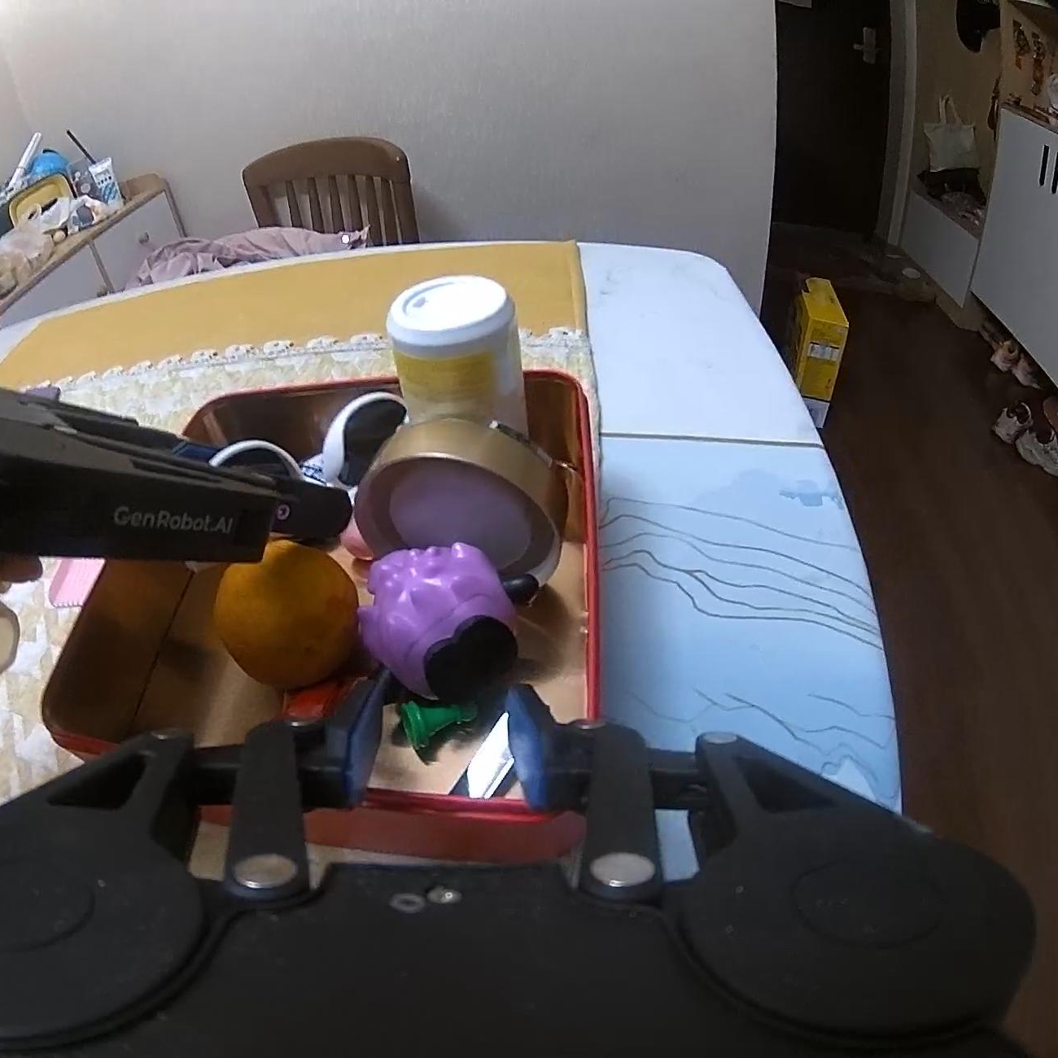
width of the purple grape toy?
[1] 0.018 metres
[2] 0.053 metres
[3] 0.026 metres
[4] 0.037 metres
[2] 0.053 metres
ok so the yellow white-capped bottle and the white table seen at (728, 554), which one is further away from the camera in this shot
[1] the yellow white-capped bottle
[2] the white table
[2] the white table
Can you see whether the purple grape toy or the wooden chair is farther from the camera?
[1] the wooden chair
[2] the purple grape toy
[1] the wooden chair
